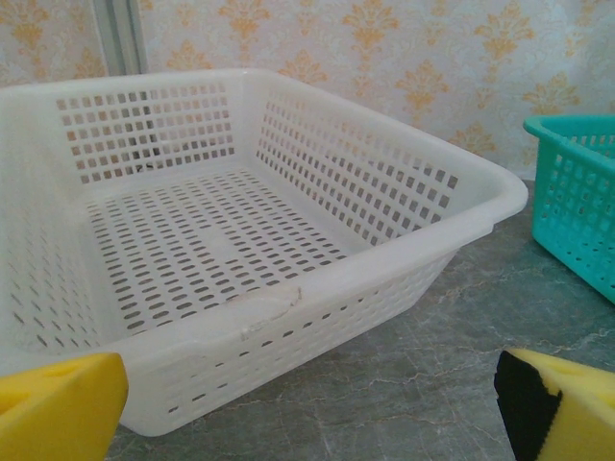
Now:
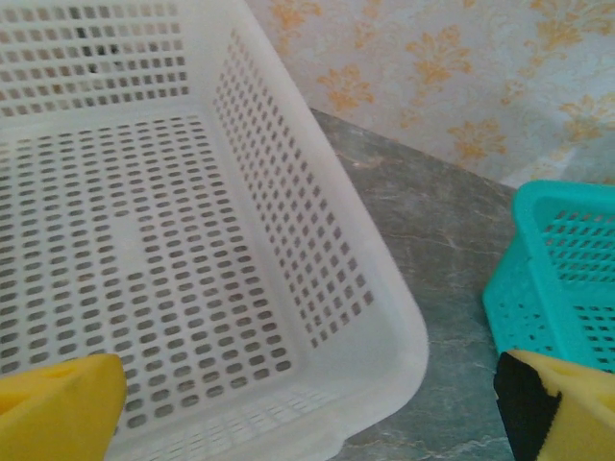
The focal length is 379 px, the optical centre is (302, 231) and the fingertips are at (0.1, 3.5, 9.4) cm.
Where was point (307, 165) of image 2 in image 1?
[354, 129]
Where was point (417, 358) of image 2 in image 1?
[514, 184]
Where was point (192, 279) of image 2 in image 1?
[281, 256]
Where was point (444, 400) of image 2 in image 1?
[546, 309]
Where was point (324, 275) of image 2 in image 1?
[394, 196]
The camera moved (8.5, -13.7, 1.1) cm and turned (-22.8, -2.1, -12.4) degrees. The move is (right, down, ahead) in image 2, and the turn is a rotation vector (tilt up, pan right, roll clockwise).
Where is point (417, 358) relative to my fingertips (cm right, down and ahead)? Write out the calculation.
In image 1: (514, 184)
Lens distortion: small
With the camera's turn undone = (514, 184) rotated by (22.8, 2.1, 12.4) degrees = (582, 71)
Disparity in y = 71 - 358 = -287 px
Pixels from centre = 71 - 231 = -160 px
Depth = (focal length * move down - pixels from centre * move ahead) / disparity = (379 * (-13.7) - (-160) * 1.1) / (-287) = (-5192.3 - (-176)) / (-287) = -5016.3 / (-287) = 17.5 cm
Right of the camera = (x - centre x) * depth / focal length = (417 - 302) * 17.5 / 379 = 5.3 cm
Down from the camera = (y - centre y) * depth / focal length = (358 - 231) * 17.5 / 379 = 5.9 cm
From the fingertips = (right, down, depth) - fingertips = (5.3, 5.9, 17.5) - (0.1, 3.5, 9.4) = (5.2, 2.4, 8.1) cm
Between the fingers? no
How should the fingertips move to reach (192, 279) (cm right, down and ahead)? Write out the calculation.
In image 1: (281, 256)
Lens distortion: small
With the camera's turn undone = (281, 256) rotated by (22.8, 2.1, 12.4) degrees = (306, 98)
Disparity in y = 98 - 279 = -181 px
Pixels from centre = 98 - 231 = -133 px
Depth = (focal length * move down - pixels from centre * move ahead) / disparity = (379 * (-13.7) - (-133) * 1.1) / (-181) = (-5192.3 - (-146.3)) / (-181) = -5046 / (-181) = 27.9 cm
Right of the camera = (x - centre x) * depth / focal length = (192 - 302) * 27.9 / 379 = -8.1 cm
Down from the camera = (y - centre y) * depth / focal length = (279 - 231) * 27.9 / 379 = 3.5 cm
From the fingertips = (right, down, depth) - fingertips = (-8.1, 3.5, 27.9) - (0.1, 3.5, 9.4) = (-8.2, 0.0, 18.5) cm
Between the fingers? no
